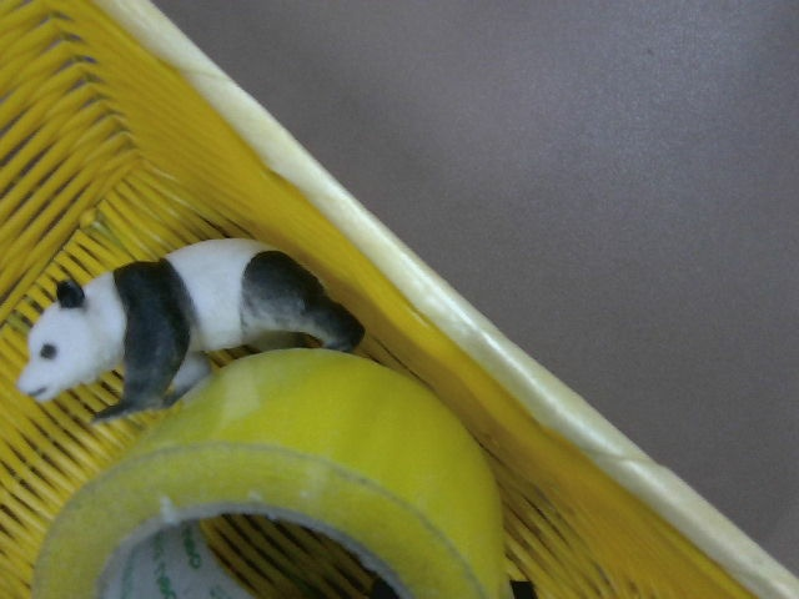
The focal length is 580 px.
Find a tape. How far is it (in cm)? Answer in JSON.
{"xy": [320, 439], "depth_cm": 11.5}
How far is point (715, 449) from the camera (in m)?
0.198
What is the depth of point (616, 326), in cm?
20.0
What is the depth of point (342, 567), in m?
0.192
